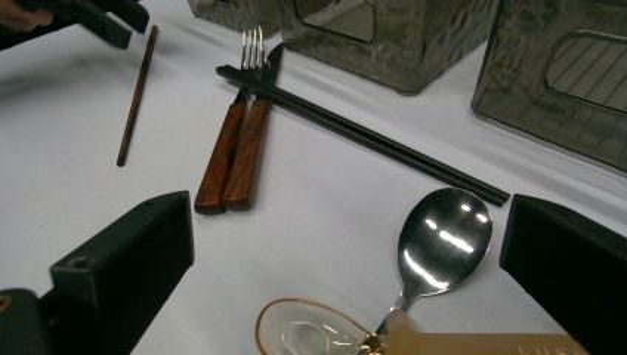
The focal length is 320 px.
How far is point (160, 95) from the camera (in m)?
0.29
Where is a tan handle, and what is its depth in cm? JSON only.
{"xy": [207, 203], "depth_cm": 17.6}
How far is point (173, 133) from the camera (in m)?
0.24
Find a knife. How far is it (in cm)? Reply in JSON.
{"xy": [238, 200], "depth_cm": 17.4}
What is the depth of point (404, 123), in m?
0.21
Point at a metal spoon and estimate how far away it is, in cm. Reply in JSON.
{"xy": [447, 228], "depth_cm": 14.2}
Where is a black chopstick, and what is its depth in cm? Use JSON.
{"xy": [308, 110], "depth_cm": 22.6}
